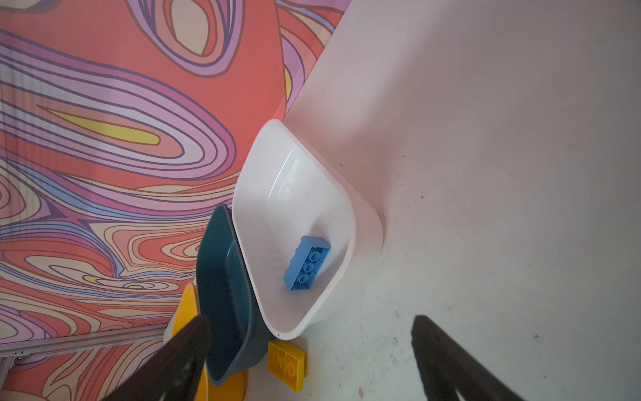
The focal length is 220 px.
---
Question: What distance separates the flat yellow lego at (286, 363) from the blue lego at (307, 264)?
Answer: around 115 mm

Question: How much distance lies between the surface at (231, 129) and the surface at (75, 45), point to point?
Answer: around 224 mm

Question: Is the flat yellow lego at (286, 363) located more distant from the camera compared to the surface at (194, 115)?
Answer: nope

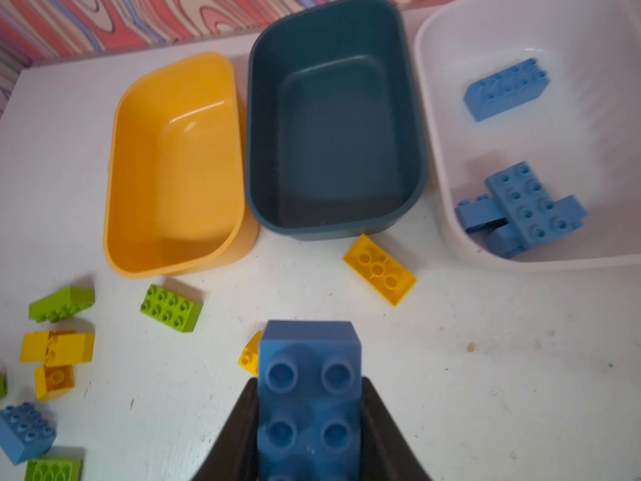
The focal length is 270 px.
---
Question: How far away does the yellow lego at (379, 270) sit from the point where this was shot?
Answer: around 259 mm

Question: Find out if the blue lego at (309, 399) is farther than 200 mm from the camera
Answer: nope

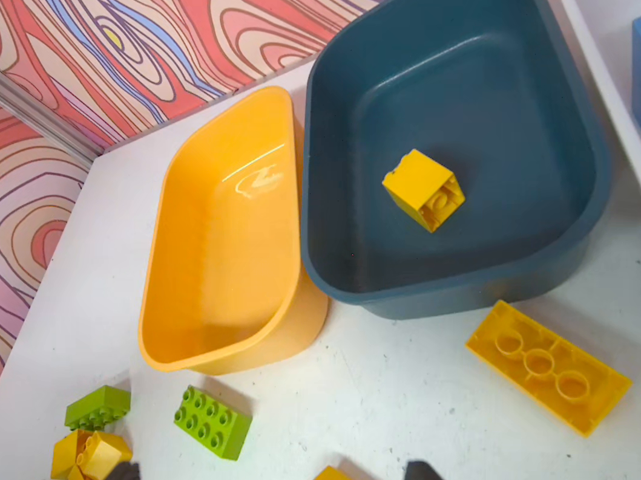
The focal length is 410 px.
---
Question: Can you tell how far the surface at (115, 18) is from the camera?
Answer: around 528 mm

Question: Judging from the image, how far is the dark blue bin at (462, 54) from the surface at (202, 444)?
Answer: around 363 mm

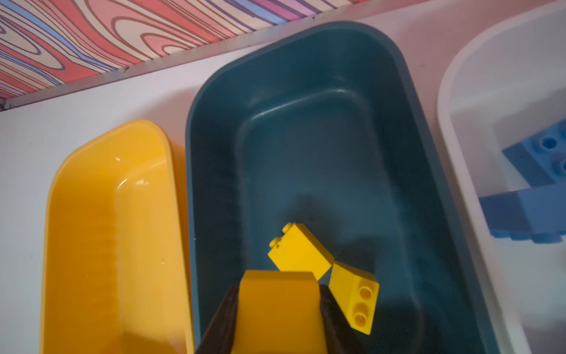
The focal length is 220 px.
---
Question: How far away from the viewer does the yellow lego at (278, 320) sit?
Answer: around 74 mm

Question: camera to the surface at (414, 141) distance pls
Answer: around 133 mm

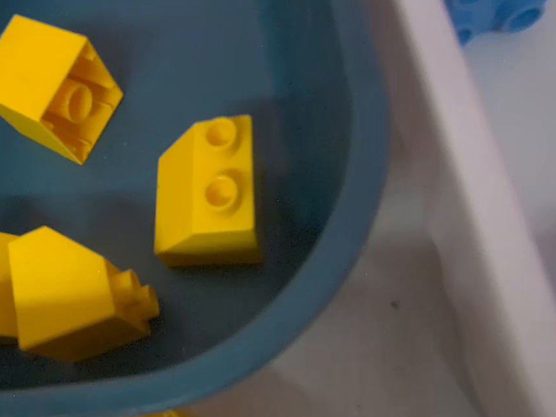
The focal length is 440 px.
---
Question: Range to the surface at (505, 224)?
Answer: around 74 mm

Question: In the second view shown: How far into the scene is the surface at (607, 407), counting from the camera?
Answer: around 223 mm

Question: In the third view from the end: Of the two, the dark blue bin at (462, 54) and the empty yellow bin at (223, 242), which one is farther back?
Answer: the empty yellow bin

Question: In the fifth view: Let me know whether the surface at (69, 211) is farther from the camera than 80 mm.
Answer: yep

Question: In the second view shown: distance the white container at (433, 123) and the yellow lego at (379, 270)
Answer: around 129 mm

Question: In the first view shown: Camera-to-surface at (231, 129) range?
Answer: around 442 mm

